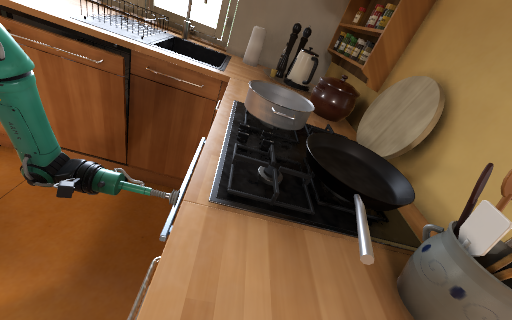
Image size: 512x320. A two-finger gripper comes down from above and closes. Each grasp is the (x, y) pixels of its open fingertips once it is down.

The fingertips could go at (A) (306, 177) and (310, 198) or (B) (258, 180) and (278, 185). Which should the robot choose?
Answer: B

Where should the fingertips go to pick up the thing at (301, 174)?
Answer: [[260, 190], [283, 199]]

